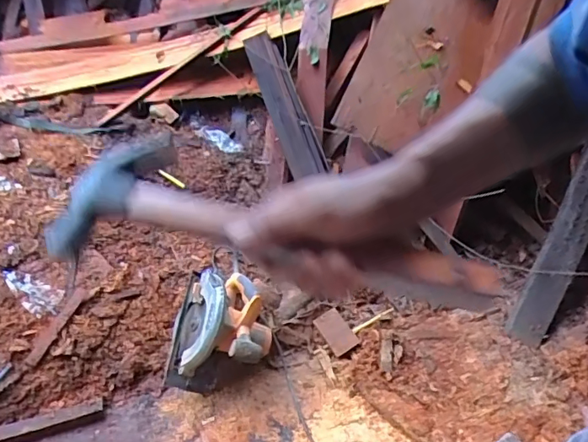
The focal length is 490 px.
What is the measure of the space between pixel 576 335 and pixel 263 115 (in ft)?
3.904

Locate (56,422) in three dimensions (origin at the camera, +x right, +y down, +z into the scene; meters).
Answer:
(-0.576, 0.486, 1.196)

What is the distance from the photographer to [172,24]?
1.768 meters

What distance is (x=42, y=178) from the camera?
4.977 feet

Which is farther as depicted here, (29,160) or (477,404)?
(29,160)

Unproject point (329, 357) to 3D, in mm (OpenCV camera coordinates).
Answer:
(100, 379, 1378)

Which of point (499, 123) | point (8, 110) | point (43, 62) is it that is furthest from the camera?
point (43, 62)

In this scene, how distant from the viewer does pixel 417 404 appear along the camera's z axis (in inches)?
51.78

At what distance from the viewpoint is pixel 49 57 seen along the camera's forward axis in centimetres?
194.2

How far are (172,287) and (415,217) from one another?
1.104 meters

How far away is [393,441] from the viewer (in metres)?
1.237

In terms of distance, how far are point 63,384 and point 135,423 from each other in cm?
20.4

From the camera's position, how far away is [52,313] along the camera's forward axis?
1.261 m

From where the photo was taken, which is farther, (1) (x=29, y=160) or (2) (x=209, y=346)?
(1) (x=29, y=160)

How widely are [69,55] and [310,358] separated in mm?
1512

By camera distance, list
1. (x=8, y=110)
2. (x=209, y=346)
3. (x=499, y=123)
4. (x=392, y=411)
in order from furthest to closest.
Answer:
(x=8, y=110)
(x=392, y=411)
(x=209, y=346)
(x=499, y=123)

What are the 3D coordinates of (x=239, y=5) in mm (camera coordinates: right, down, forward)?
(-194, -767, 1762)

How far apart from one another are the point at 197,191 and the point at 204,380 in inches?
22.34

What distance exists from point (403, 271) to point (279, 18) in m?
1.499

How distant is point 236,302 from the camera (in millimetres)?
1324

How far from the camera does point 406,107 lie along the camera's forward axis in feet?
5.089

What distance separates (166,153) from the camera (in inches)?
63.46

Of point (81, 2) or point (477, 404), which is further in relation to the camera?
point (81, 2)
